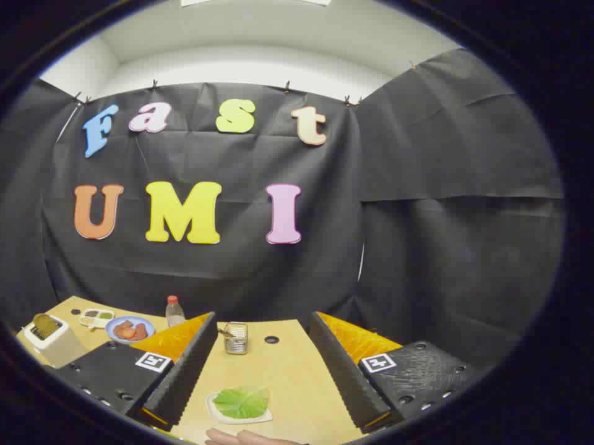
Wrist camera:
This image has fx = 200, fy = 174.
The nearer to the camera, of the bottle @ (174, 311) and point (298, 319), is the bottle @ (174, 311).
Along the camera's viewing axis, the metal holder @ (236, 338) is 0.505 meters out.
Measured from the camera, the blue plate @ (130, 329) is 0.417 meters away.
